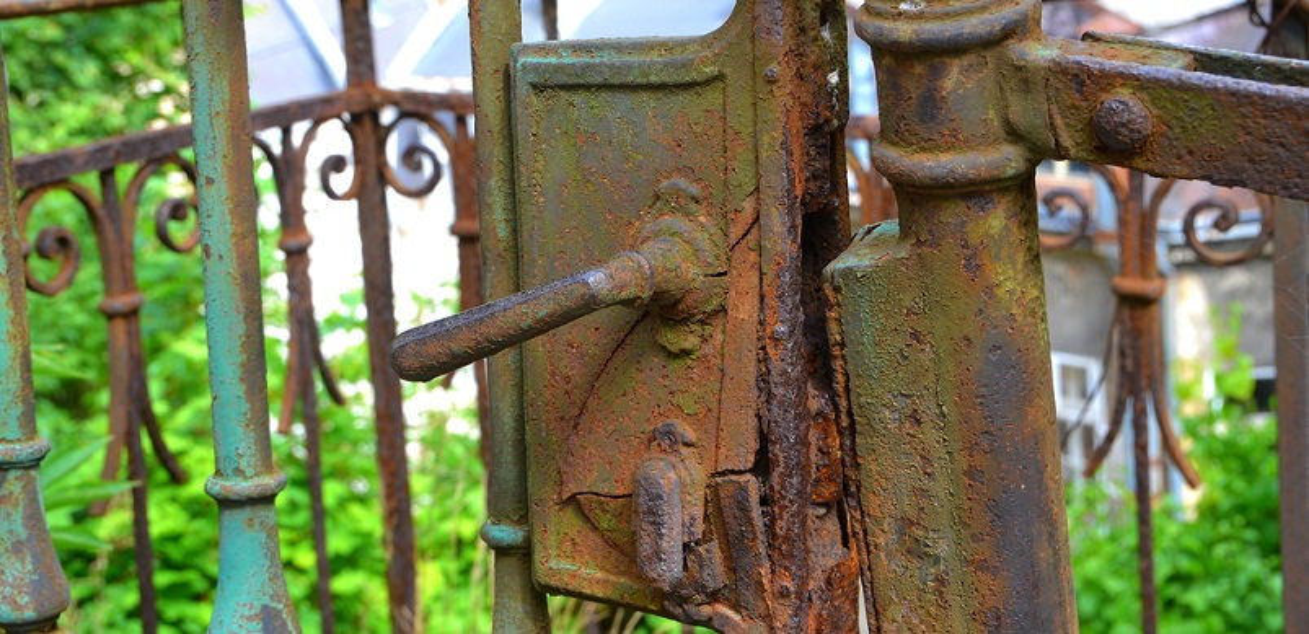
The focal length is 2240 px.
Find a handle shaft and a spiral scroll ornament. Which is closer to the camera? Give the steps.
Handle shaft: pixel (519, 317), depth ≈ 79.8 cm
Spiral scroll ornament: pixel (56, 237), depth ≈ 130.7 cm
Comparison: 79.8 < 130.7
Closer to the camera: handle shaft
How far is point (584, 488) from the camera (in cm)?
84.1
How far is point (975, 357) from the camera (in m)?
0.799
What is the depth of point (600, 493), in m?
0.838
